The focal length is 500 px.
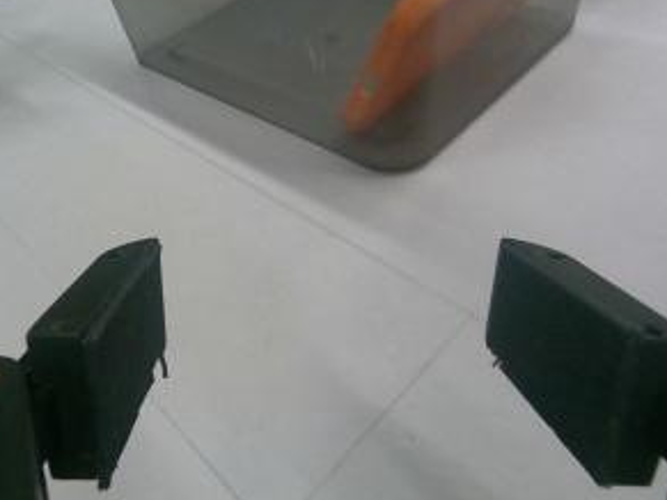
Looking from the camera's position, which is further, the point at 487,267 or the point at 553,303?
the point at 487,267

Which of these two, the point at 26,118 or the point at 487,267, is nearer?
the point at 487,267

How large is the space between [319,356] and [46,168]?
0.644 ft

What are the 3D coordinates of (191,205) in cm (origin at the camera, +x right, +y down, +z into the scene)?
(-6.6, -2.1, 22.6)

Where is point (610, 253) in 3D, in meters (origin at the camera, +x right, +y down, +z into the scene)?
(0.096, 0.001, 0.185)

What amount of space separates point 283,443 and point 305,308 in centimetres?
4.9

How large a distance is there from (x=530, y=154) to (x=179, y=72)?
0.20 metres

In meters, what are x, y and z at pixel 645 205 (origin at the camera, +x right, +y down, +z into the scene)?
(0.115, -0.017, 0.197)

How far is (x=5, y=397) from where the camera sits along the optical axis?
56 mm

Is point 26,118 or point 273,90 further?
point 26,118

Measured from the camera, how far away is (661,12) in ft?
0.93

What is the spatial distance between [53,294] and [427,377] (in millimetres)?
153

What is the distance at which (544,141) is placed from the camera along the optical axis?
0.742 ft

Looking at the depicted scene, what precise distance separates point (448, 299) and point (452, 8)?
0.332 ft

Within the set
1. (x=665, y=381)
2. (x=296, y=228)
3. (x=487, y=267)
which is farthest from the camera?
(x=296, y=228)

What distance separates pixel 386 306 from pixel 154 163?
14.8 centimetres

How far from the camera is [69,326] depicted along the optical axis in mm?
64

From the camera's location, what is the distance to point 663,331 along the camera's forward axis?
0.238 feet

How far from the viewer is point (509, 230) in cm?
19.6

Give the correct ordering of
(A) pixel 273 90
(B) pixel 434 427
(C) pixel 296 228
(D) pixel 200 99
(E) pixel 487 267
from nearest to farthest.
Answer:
1. (B) pixel 434 427
2. (E) pixel 487 267
3. (C) pixel 296 228
4. (A) pixel 273 90
5. (D) pixel 200 99

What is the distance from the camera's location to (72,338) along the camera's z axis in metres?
0.06

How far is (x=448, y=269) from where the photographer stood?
18.7cm

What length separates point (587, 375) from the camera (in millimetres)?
79
